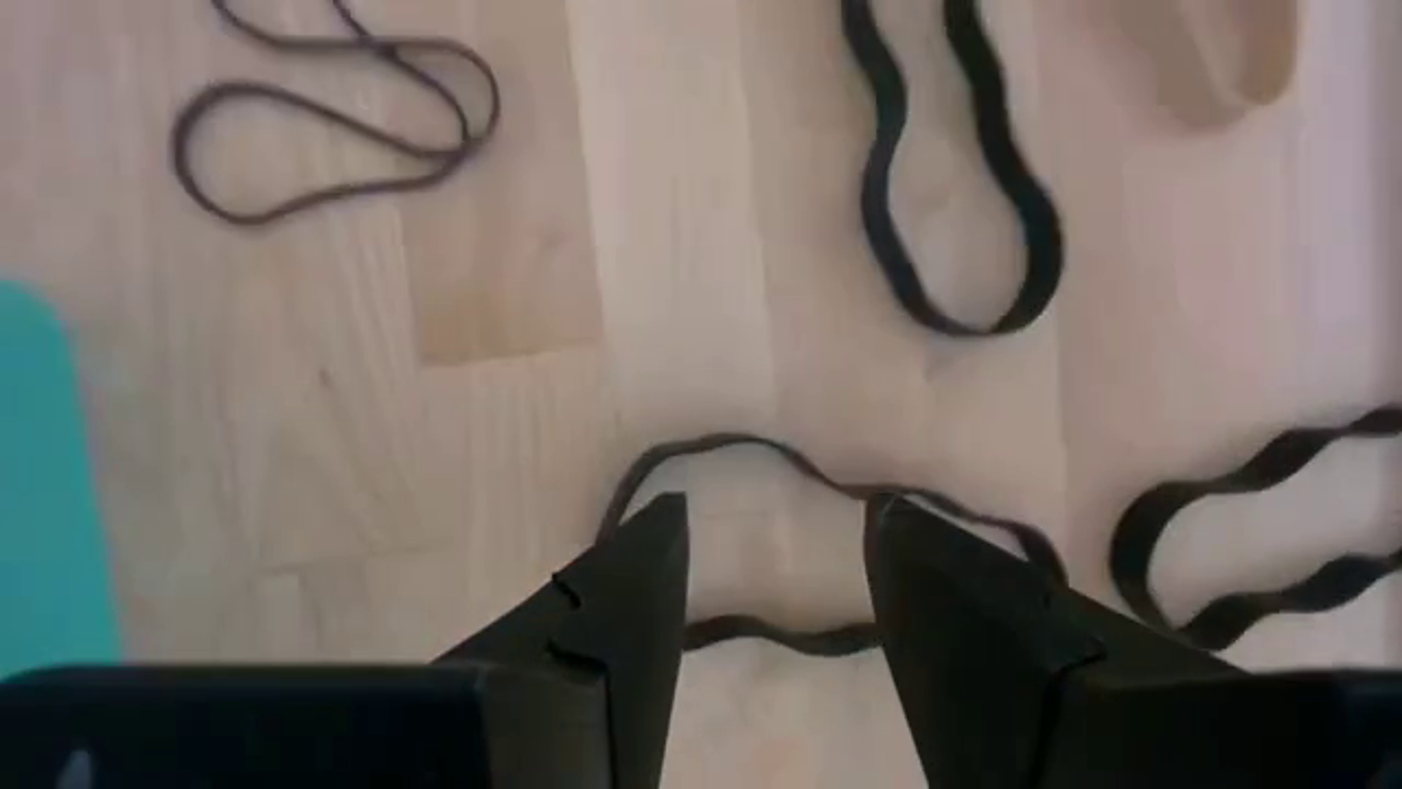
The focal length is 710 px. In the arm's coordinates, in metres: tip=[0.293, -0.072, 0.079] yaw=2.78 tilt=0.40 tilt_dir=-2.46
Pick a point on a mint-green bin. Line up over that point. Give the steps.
Mint-green bin: at (55, 577)
Where the gripper would land: (677, 462)
Offset right in the picture ≈ -0.147 m
Offset up in the picture ≈ -0.025 m
Picture right, in the arm's axes = (cos(yaw), sin(yaw)) = (cos(2.78), sin(2.78)) = (-0.935, 0.354)
Picture up, in the arm's axes = (-sin(yaw), cos(yaw)) = (-0.354, -0.935)
Move = offset right × picture right + offset up × picture up = -0.147 × (-0.935, 0.354) + (-0.025) × (-0.354, -0.935) = (0.146, -0.029) m
Goal = tip + move = (0.293, -0.072) + (0.146, -0.029) = (0.439, -0.101) m
Distance to move = √(0.146² + (-0.029)²) = 0.149 m
Lined up to begin with (within 0.02 m)? 0.149 ≥ 0.02, so no
